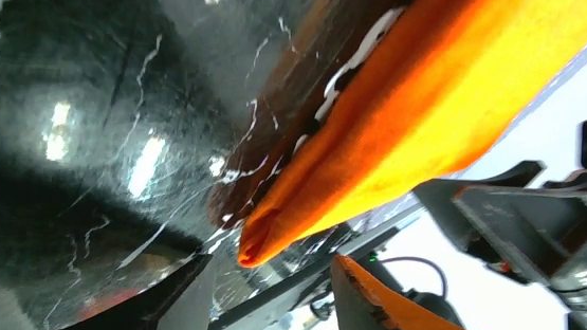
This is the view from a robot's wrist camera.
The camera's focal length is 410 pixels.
> Checking alignment with the orange cloth located at (500, 17): does the arm go left or right?
1. right 2. left
1
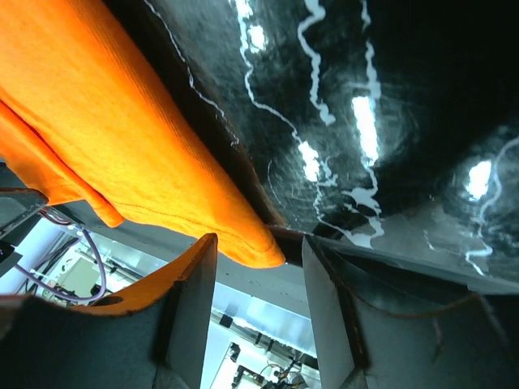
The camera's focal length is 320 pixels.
> Checking alignment with the orange cloth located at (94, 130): does the arm go left or right?
1. right 2. left
2
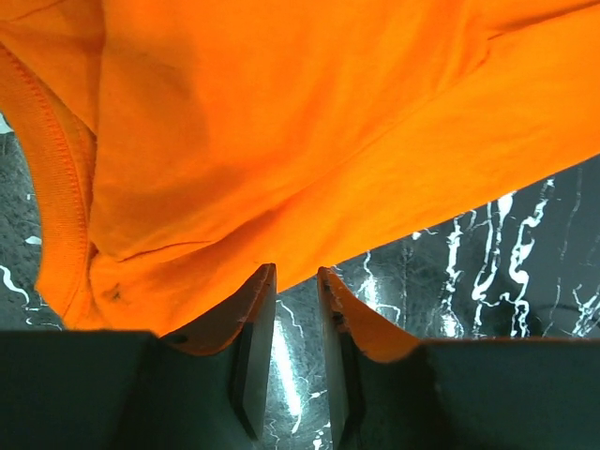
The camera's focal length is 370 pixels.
> Checking alignment with the orange cloth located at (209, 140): does the arm go left or right?
1. right 2. left
2
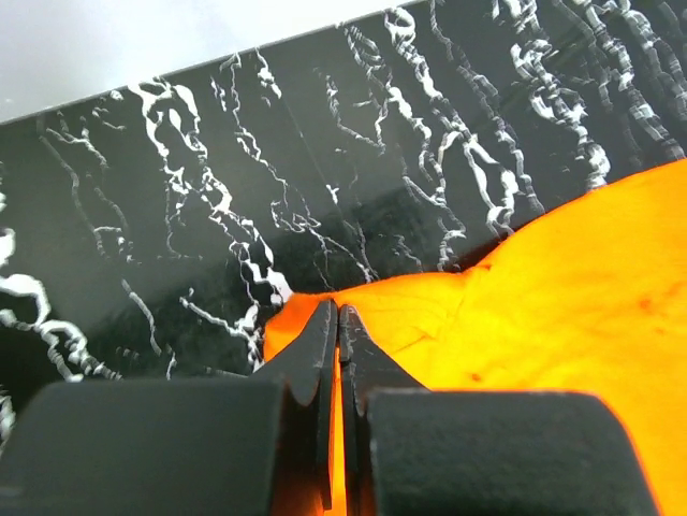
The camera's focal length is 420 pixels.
> Checking alignment with the orange cloth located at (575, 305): does the arm go left or right?
1. left 2. right
2
